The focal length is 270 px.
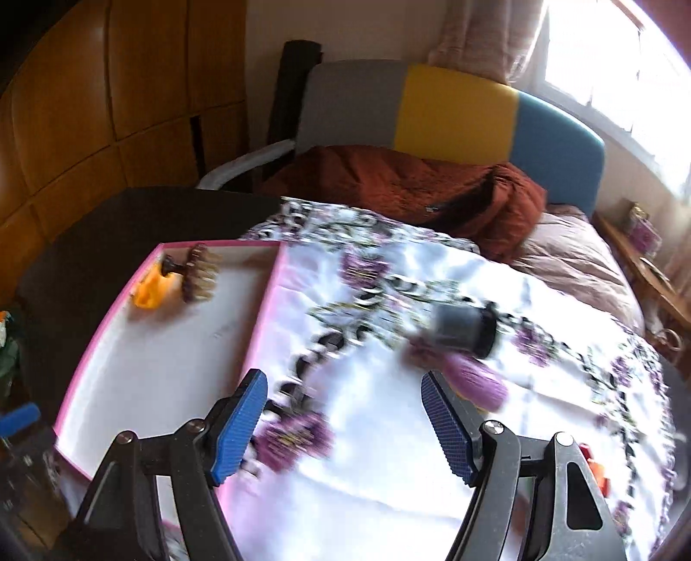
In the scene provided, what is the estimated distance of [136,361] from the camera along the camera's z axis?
198 millimetres

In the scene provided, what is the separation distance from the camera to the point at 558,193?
0.578m

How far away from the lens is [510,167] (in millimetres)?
519

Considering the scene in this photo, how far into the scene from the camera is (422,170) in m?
0.615

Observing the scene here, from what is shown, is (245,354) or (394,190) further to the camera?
(394,190)

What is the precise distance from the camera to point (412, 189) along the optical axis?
57.0cm

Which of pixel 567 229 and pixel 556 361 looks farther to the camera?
pixel 567 229

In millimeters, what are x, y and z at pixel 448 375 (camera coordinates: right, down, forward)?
(86, 61, 201)

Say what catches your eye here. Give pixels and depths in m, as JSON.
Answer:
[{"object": "white floor", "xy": [259, 328], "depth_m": 0.205}]

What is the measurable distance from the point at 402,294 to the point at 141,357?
0.927 ft

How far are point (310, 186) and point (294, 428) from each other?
594 mm

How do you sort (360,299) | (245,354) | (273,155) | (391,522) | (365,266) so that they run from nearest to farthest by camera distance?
(391,522)
(245,354)
(360,299)
(365,266)
(273,155)

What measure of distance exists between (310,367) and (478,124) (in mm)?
818

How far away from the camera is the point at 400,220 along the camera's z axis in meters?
0.518

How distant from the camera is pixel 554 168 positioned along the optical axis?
0.549 m

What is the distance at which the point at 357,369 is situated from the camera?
216mm

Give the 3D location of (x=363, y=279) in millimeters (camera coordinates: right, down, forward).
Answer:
(22, -25, 301)

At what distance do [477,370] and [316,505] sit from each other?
162 mm
